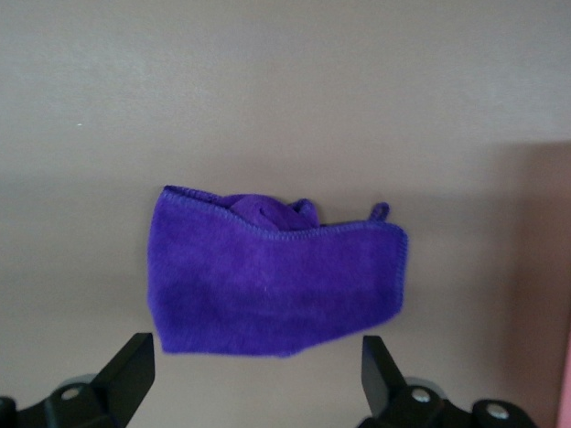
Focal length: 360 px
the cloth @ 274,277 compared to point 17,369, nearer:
cloth @ 274,277
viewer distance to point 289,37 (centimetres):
23.6
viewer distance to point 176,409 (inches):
11.7
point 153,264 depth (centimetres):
25.3
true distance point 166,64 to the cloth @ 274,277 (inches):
6.5
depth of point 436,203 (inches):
10.2
